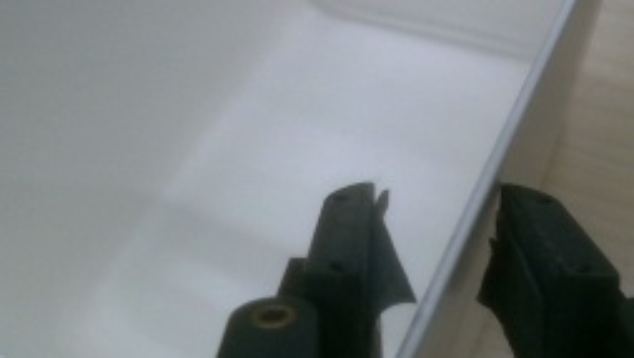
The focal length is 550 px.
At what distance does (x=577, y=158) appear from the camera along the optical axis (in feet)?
0.807

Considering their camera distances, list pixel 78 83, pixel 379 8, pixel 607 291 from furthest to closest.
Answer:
pixel 379 8, pixel 78 83, pixel 607 291

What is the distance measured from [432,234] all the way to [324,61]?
120mm

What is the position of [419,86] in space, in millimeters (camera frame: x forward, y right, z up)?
(283, 54, 49)

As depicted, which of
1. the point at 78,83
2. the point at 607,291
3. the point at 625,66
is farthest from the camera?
the point at 625,66

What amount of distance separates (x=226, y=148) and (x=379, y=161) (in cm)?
7.8

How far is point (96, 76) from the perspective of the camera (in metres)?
0.246

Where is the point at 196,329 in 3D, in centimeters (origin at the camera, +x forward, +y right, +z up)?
(23.5, -4.9, -6.3)

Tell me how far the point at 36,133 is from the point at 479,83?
20.3cm

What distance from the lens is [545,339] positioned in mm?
70

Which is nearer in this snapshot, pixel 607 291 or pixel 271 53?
pixel 607 291

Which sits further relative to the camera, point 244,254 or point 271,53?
point 271,53

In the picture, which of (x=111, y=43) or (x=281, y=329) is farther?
(x=111, y=43)

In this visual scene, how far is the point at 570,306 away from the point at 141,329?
0.208 metres

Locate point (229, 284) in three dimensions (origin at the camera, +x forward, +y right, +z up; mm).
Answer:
(243, -37, -46)

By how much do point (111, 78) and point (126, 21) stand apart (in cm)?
2.6

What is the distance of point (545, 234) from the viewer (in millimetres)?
78

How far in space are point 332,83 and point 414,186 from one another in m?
0.078

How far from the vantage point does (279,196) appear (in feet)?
0.864

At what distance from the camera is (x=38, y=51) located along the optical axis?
22.9 cm

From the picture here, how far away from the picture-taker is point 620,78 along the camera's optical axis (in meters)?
0.265

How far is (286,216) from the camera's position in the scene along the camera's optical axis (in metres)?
0.257

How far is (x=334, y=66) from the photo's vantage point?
0.987 ft
